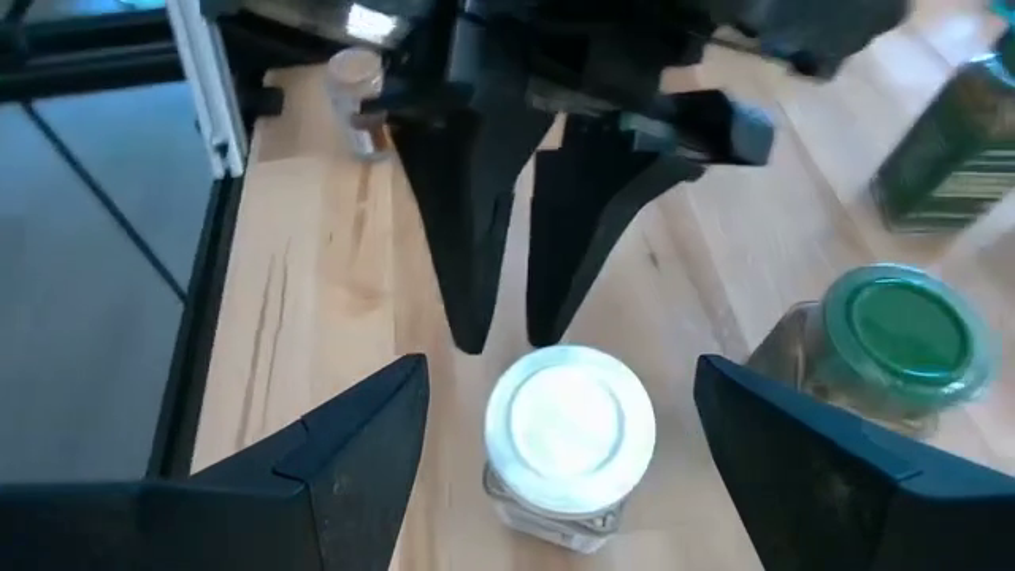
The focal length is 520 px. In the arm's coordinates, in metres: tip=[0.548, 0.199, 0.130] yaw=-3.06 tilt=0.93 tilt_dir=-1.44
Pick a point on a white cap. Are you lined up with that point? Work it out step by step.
White cap: at (568, 406)
Going straight down, the gripper lands at: (563, 421)
Error right in the picture ≈ 0.001 m
Error up in the picture ≈ 0.004 m
Picture right, in the arm's axes = (cos(yaw), sin(yaw)) = (cos(-3.06), sin(-3.06)) = (-0.997, -0.082)
Picture up, in the arm's axes = (-sin(yaw), cos(yaw)) = (0.082, -0.997)
Move = error right · picture right + error up · picture up = 0.001 · (-0.997, -0.082) + 0.004 · (0.082, -0.997) = (-0.001, -0.004) m
New position = tip + move = (0.548, 0.199) + (-0.001, -0.004) = (0.547, 0.195) m
Distance to move = √((-0.001)² + (-0.004)²) = 0.004 m
Lined up (within 0.02 m)? 0.004 < 0.02, so yes
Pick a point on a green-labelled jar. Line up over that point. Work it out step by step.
Green-labelled jar: at (882, 348)
Going straight down, the gripper lands at: (563, 421)
Error right in the picture ≈ 0.088 m
Error up in the picture ≈ 0.019 m
Picture right, in the arm's axes = (cos(yaw), sin(yaw)) = (cos(-3.06), sin(-3.06)) = (-0.997, -0.082)
Picture up, in the arm's axes = (-sin(yaw), cos(yaw)) = (0.082, -0.997)
Move = error right · picture right + error up · picture up = 0.088 · (-0.997, -0.082) + 0.019 · (0.082, -0.997) = (-0.086, -0.026) m
New position = tip + move = (0.548, 0.199) + (-0.086, -0.026) = (0.462, 0.173) m
Distance to move = √((-0.086)² + (-0.026)²) = 0.090 m
Lined up to begin with (within 0.02 m)? 0.090 ≥ 0.02, so no
